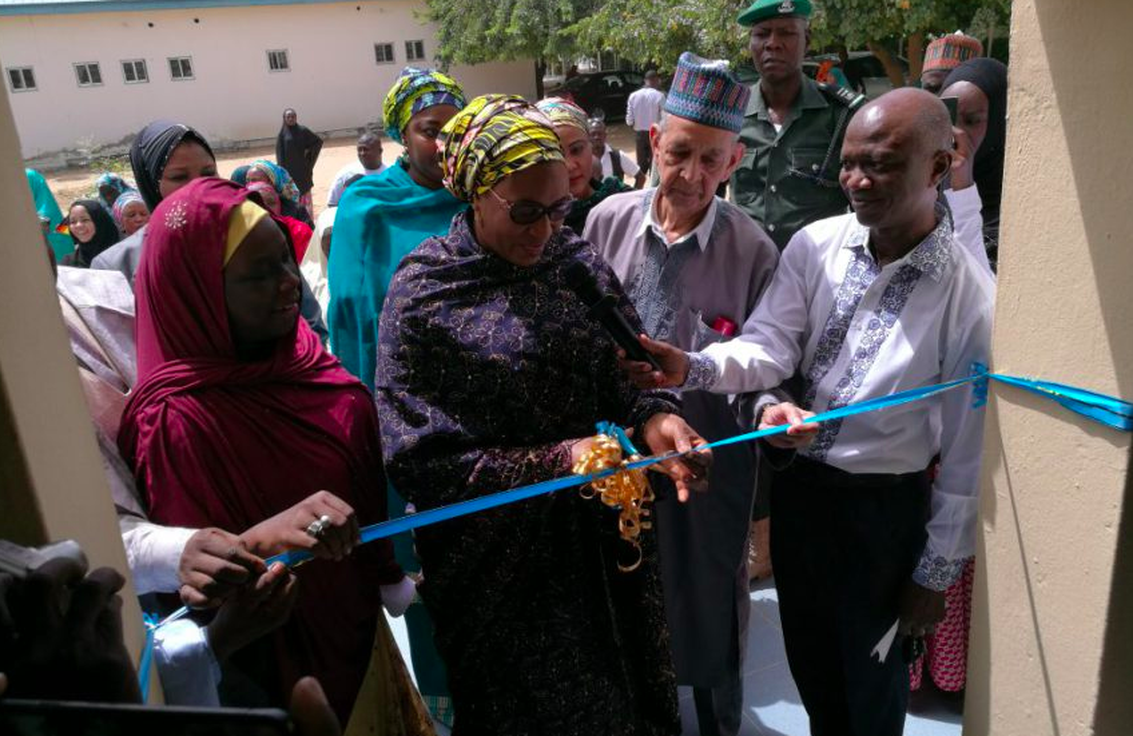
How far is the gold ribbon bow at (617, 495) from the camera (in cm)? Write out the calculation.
Edge pixels: (585, 440), (643, 559)
Real size ~ 31.4 cm
Size in pixels = sqrt((643 - 585)**2 + (559 - 440)**2) = 132 px
Focal length ~ 850 px
Depth = focal length * real size / size in pixels = 850 * 31.4 / 132 = 202.2 cm
